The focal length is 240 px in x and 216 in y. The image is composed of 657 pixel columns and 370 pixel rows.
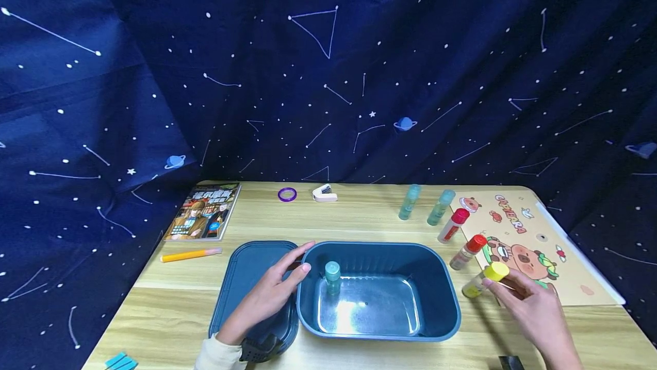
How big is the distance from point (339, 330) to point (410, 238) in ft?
0.905

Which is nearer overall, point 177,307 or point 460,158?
point 177,307

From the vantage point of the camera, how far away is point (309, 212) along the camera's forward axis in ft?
2.150

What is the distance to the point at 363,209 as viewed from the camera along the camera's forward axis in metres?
0.665

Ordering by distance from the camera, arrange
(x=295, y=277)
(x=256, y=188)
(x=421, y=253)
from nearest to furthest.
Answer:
1. (x=295, y=277)
2. (x=421, y=253)
3. (x=256, y=188)

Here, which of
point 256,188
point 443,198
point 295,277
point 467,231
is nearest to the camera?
point 295,277

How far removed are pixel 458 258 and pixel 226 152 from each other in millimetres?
615

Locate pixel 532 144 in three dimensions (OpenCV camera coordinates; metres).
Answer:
(0.496, -0.110, 0.595)

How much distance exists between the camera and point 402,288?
0.501 m

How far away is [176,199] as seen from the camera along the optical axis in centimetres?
64.0

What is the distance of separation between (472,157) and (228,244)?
666 millimetres

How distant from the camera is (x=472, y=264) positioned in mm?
543

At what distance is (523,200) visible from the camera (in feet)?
2.218

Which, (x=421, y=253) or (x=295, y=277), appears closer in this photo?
(x=295, y=277)

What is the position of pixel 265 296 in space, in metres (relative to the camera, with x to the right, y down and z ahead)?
(-0.094, 0.183, 0.358)

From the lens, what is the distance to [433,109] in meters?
0.502

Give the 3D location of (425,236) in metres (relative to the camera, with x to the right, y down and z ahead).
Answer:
(0.236, 0.140, 0.595)

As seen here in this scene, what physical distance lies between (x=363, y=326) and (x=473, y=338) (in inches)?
7.72

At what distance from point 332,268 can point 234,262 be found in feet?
0.847

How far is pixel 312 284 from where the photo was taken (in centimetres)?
48.0

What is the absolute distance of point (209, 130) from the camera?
51.8 centimetres

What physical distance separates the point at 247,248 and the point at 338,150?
0.345 m

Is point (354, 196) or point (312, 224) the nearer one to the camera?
point (312, 224)
